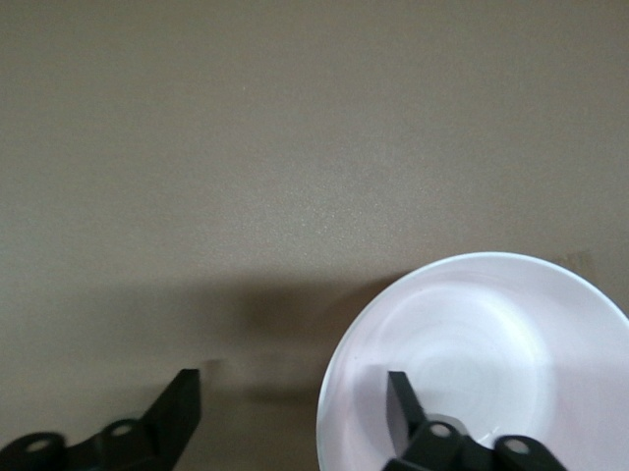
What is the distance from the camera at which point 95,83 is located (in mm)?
170

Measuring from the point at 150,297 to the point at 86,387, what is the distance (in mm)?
47

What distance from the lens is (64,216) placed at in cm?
16.7

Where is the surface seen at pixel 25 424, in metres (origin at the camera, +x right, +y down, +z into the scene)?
(-0.126, 0.080, 0.163)

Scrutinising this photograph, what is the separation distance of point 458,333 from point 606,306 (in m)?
0.055

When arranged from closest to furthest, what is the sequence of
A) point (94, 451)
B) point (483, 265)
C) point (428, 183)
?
point (94, 451)
point (483, 265)
point (428, 183)

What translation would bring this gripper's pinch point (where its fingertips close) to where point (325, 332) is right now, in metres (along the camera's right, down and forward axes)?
(0.014, -0.022, 0.003)

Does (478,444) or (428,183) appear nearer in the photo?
(478,444)

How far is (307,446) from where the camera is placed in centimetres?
16.5

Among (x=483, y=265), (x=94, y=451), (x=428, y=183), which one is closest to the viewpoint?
(x=94, y=451)

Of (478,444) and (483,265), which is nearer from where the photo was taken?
(478,444)

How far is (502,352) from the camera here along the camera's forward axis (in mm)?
165

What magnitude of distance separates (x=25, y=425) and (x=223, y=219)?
4.84 inches

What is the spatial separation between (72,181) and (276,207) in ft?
0.301

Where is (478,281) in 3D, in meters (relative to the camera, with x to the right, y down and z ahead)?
(0.068, 0.017, 0.160)

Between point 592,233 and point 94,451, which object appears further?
point 592,233

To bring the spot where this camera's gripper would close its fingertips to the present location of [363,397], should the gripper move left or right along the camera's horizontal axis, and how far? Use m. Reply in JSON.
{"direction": "right", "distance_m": 0.030}

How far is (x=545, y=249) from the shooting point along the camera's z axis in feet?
0.558

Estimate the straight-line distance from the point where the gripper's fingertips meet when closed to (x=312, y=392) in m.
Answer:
0.009

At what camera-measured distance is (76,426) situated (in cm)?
16.3

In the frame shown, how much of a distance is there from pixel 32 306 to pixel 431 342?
175 mm

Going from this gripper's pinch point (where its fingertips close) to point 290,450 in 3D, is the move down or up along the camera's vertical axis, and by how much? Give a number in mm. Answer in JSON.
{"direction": "down", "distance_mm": 30}

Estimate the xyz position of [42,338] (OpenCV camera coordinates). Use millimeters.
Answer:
(-120, 43, 165)

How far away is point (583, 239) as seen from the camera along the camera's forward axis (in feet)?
0.559

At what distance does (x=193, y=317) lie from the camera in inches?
6.55

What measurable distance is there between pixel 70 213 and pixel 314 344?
12.3 cm

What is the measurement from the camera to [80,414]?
0.164m
